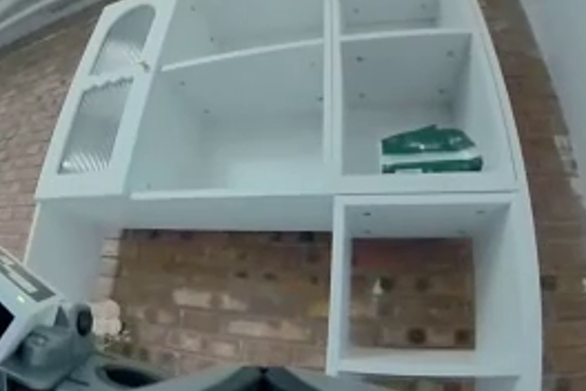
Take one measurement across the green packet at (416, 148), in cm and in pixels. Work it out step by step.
Real span ≈ 15.8 cm
Edge pixels: (380, 148), (476, 148)
Apparent span = 476 - 380 = 96 px
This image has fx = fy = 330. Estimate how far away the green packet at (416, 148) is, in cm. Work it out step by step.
Distance from the camera = focal length · real span / apparent span = 330 · 15.8 / 96 = 54.3 cm
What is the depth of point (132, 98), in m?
0.737
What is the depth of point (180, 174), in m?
0.839
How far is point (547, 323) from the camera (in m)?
0.613
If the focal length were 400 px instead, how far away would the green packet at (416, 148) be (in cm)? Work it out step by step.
Distance from the camera = focal length · real span / apparent span = 400 · 15.8 / 96 = 65.8 cm
